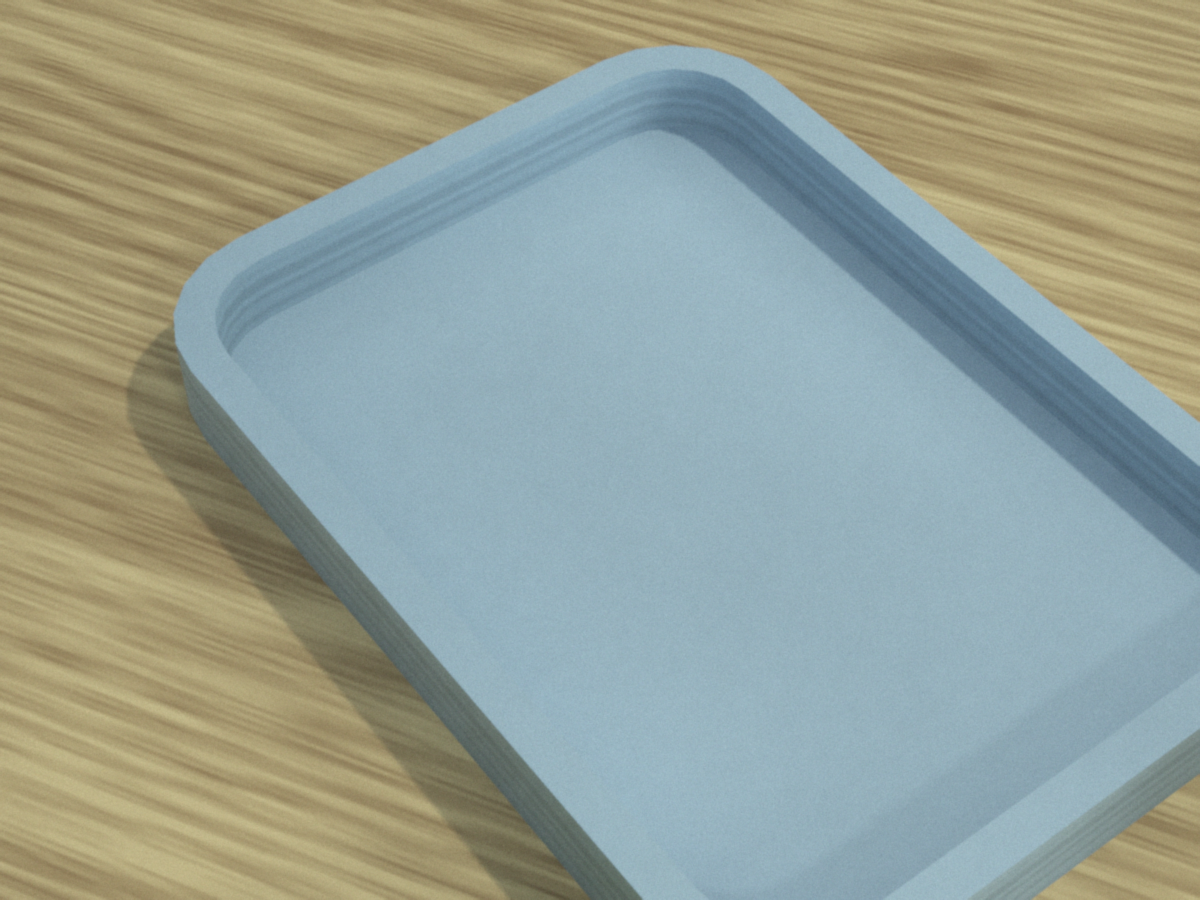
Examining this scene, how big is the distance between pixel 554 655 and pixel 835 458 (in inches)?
2.59

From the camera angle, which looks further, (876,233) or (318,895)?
(876,233)

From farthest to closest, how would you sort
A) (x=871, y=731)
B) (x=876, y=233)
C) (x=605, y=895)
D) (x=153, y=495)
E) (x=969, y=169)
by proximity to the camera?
(x=969, y=169) > (x=876, y=233) > (x=153, y=495) > (x=871, y=731) > (x=605, y=895)

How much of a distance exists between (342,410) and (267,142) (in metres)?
0.079

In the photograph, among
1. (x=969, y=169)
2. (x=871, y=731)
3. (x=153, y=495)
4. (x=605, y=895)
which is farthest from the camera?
(x=969, y=169)

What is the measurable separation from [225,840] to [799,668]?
97 mm

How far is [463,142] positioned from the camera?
1.381 ft

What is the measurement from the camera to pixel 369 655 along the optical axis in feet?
1.198

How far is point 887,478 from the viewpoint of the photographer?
0.386m

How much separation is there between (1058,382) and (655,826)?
4.47 inches

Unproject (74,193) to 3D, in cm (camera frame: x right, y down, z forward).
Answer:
(-10.6, -5.2, 43.8)

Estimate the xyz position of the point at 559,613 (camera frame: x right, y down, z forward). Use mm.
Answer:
(-7, 28, 367)

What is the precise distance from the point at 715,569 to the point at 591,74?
115 mm

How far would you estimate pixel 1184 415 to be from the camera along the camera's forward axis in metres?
0.376

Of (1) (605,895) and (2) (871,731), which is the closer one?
(1) (605,895)

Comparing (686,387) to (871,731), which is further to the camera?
(686,387)

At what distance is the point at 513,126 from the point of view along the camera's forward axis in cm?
42.4

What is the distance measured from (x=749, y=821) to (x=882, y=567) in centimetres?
5.6

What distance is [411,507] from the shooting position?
38.2 centimetres

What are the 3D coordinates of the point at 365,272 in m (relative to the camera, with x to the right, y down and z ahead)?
(-0.045, -0.034, 0.420)

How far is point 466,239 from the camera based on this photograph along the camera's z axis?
426 millimetres

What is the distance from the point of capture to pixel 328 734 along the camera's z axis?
35.5 centimetres

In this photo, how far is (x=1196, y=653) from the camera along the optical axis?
14.25 inches
